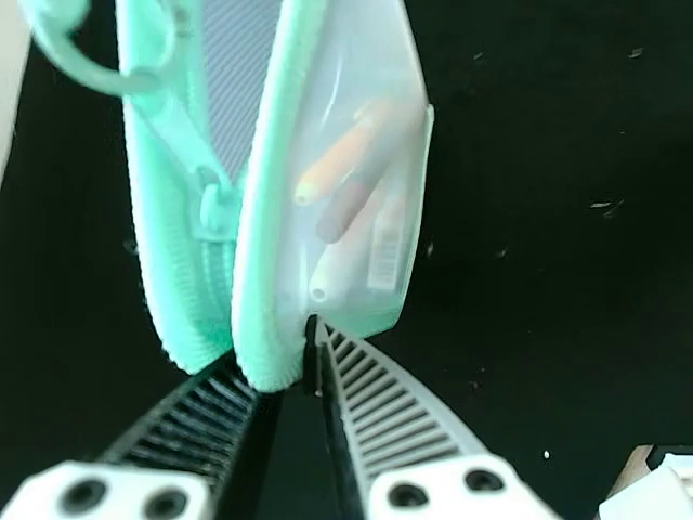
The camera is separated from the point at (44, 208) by 354 mm.
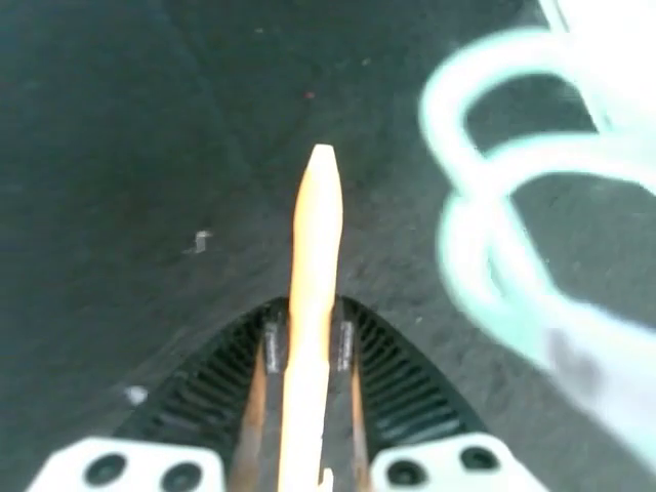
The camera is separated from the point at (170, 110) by 147 mm.
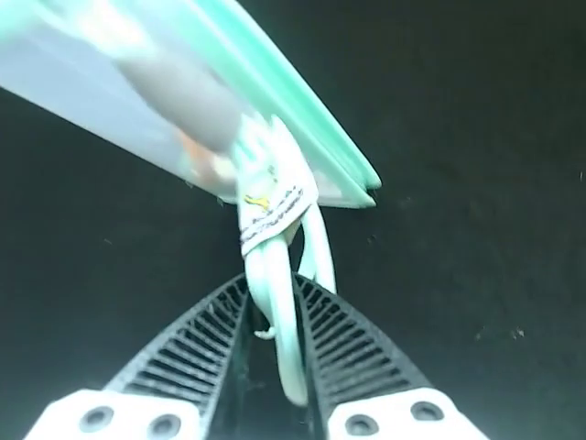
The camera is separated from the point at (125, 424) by 72 mm.
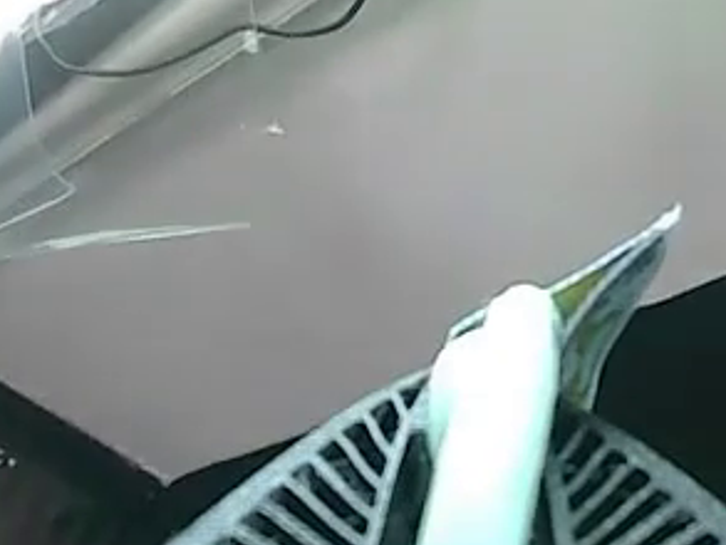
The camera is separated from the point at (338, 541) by 111 mm.
